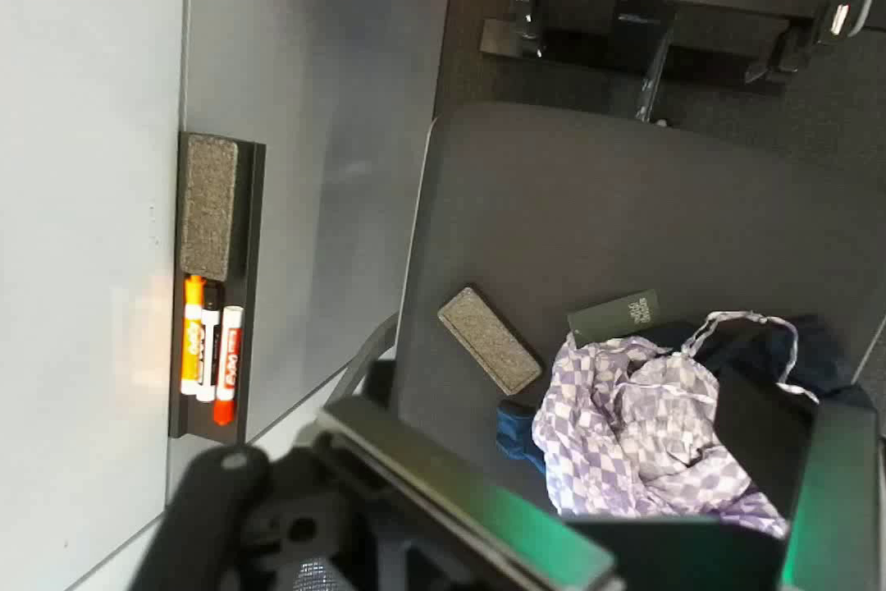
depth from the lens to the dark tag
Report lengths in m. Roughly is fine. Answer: 0.65 m
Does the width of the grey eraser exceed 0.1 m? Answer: no
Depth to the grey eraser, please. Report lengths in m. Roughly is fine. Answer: 0.67 m
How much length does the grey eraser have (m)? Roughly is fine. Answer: 0.13 m
